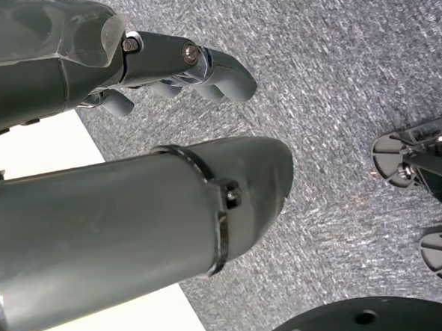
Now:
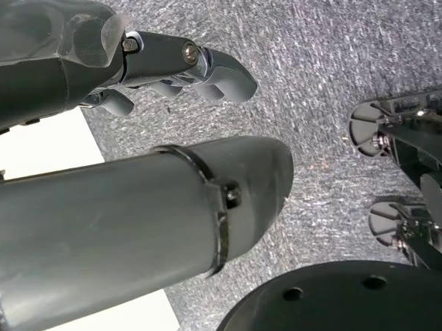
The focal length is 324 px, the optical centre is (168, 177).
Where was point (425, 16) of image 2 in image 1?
[420, 49]
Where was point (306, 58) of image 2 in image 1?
[316, 104]
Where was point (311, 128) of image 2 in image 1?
[336, 167]
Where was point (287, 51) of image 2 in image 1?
[296, 100]
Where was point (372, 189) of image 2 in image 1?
[416, 221]
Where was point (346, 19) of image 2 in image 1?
[345, 63]
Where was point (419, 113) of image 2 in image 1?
[440, 138]
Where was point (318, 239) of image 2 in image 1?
[373, 282]
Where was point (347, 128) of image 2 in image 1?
[372, 162]
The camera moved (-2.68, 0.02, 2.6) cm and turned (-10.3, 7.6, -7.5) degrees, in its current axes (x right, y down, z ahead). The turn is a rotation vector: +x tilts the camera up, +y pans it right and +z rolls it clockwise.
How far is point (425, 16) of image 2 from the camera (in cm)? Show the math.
Same point in image 1: (420, 49)
Lens distortion: too large to triangulate
Estimated depth ≈ 42.5 cm
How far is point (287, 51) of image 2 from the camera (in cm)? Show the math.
Same point in image 1: (296, 100)
Lens distortion: small
Without the rotation = (296, 100) rotated by (10.3, -7.6, 7.5) degrees = (267, 56)
Parallax in x = 267 - 287 = -20 px
Pixels from centre = 267 - 168 = 99 px
Depth = (focal length × move right - pixels from centre × move ahead) / parallax = (324 × (-2.68) - 99 × 2.6) / (-20) = (-868.32 - 257.4) / (-20) = -1125.72 / (-20) = 56.3 cm
